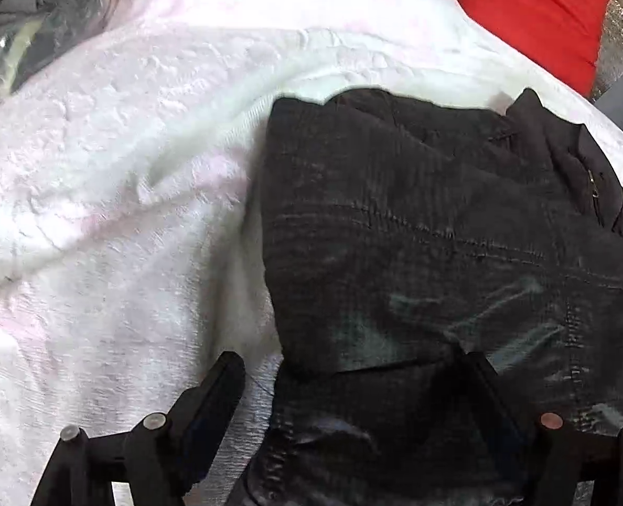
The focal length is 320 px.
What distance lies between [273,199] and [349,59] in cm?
21.2

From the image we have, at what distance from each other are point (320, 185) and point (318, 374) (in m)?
0.075

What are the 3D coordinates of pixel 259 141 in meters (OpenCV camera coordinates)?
(-0.032, -0.065, 0.180)

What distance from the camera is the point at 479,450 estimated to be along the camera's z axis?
8.6 centimetres

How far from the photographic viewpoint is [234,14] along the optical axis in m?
0.296

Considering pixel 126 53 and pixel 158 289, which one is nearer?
pixel 158 289

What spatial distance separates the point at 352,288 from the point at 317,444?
2.21 inches

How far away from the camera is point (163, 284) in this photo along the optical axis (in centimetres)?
12.9

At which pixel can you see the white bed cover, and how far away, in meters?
(88,223), 0.146 meters

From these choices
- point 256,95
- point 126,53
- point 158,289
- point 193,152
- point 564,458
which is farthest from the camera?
point 126,53

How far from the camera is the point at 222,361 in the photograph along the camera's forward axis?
0.102 meters

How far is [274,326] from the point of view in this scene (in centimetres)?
12.8

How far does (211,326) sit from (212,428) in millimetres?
52

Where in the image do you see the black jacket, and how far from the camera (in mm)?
(430, 223), 128 mm

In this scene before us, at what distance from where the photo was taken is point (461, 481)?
0.079 metres

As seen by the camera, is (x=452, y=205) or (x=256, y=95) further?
(x=256, y=95)

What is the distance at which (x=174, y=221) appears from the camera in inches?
5.76

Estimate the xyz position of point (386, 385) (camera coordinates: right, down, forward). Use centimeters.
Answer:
(2.5, 4.5, 10.0)

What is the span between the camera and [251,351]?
0.123 m
